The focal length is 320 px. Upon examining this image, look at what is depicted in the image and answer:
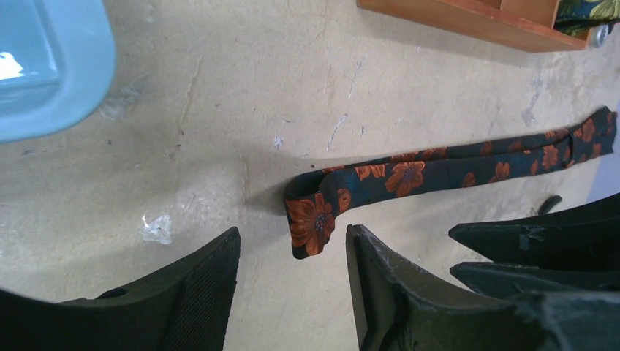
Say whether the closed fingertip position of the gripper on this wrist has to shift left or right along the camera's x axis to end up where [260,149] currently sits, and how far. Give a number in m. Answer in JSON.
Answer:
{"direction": "left", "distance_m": 0.025}

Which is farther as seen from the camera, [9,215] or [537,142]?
[537,142]

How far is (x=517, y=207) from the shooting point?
0.435 metres

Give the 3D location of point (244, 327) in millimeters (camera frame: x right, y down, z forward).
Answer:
(-50, 106, 222)

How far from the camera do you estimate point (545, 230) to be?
0.216 metres

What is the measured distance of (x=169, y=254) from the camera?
0.177 meters

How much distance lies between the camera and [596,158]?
1.892 ft

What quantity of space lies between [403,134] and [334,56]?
0.095m

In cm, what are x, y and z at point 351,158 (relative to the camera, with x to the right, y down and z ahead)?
(2.7, -1.5, 23.6)

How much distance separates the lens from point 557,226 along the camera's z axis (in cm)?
21.2

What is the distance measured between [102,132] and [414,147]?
228mm

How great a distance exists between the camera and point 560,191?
518 mm

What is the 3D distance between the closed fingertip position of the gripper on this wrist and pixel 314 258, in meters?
0.101

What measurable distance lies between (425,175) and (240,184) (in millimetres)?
160

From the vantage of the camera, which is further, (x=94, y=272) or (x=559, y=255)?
(x=559, y=255)

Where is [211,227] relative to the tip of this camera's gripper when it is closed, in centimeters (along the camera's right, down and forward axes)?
(-5.4, 0.4, 3.9)

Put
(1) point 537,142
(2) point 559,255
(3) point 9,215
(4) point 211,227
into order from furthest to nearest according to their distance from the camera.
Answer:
(1) point 537,142, (2) point 559,255, (4) point 211,227, (3) point 9,215

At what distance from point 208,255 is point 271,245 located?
0.114 metres

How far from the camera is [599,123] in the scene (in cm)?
50.2

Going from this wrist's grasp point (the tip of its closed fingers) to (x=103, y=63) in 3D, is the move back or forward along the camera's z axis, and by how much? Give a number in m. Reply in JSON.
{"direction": "back", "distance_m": 0.078}

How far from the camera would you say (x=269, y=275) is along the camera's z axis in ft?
0.730

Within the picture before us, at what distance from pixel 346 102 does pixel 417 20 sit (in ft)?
0.274

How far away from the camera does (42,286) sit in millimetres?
147

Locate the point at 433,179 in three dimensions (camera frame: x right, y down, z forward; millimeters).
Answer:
(105, 1, 278)

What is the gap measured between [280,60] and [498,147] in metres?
0.282

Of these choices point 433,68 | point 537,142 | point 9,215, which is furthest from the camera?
point 537,142

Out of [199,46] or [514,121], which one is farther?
[514,121]
